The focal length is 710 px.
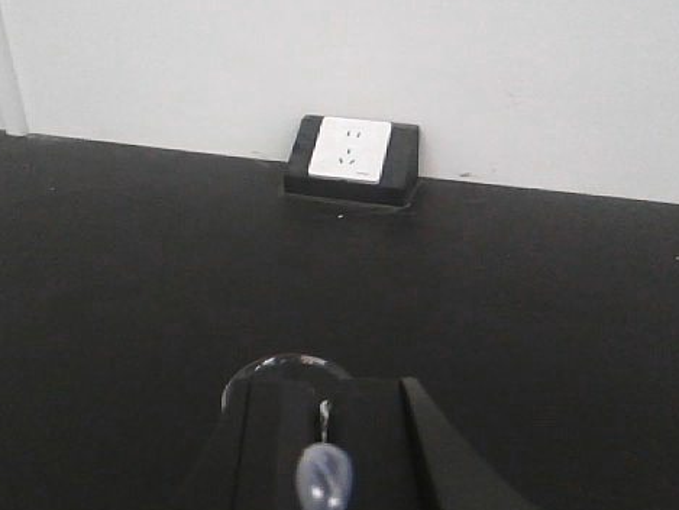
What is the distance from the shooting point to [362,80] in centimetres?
84.7

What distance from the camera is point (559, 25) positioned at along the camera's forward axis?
0.762 meters

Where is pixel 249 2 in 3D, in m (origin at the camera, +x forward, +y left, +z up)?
(0.836, 0.106, 0.298)

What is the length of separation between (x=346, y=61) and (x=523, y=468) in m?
0.530

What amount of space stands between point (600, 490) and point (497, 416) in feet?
0.273

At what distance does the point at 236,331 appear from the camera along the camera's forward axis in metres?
0.604

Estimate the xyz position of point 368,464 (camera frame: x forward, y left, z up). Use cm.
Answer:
(9.8, -0.4, -2.9)

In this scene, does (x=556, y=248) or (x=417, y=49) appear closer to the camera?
(x=556, y=248)

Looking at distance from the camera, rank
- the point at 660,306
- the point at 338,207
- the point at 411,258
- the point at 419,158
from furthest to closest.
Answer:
the point at 419,158 > the point at 338,207 > the point at 411,258 > the point at 660,306

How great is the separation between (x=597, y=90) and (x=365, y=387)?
2.465 feet

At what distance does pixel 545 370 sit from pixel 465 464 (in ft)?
1.631

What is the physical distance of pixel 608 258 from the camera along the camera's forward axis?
717 mm

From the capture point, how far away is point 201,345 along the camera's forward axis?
23.08 inches

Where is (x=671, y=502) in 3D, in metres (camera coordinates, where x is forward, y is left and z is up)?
(0.459, -0.208, -0.155)

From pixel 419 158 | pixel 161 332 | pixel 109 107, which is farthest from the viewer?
pixel 109 107

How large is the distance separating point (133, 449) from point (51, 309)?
0.203 m

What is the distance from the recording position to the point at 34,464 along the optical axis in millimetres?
472

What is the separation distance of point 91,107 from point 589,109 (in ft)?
2.092

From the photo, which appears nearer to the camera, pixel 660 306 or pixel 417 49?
pixel 660 306

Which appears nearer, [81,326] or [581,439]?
[581,439]

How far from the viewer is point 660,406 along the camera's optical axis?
53.5cm

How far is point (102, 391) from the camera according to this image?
0.535 meters

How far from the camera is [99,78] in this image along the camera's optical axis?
0.940 m
